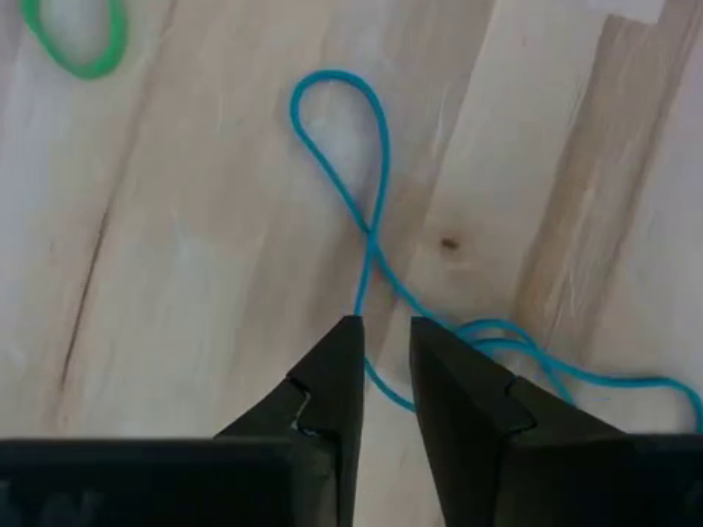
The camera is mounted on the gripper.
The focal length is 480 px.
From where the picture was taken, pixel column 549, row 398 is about 7 cm away.
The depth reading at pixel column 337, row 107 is 14 cm.
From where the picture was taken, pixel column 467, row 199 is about 14 cm away.
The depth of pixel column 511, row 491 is 6 cm.
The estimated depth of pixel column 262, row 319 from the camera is 14 cm.
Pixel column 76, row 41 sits 14 cm from the camera.
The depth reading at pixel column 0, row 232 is 15 cm.
